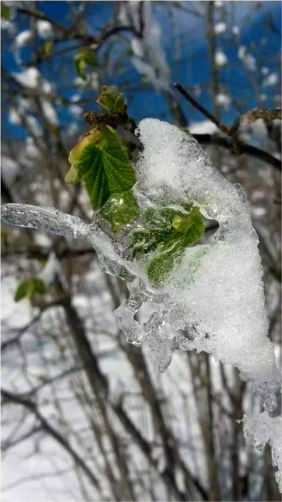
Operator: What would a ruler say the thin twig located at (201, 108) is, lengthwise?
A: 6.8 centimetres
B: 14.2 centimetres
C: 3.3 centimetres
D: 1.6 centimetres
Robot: C
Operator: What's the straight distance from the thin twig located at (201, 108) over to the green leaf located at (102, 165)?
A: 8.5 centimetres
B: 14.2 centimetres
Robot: A
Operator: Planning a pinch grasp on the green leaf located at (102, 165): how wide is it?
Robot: 2.6 centimetres
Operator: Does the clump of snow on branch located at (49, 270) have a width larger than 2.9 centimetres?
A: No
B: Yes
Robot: A
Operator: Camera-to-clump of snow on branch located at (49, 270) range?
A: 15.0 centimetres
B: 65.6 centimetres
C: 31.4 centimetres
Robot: B
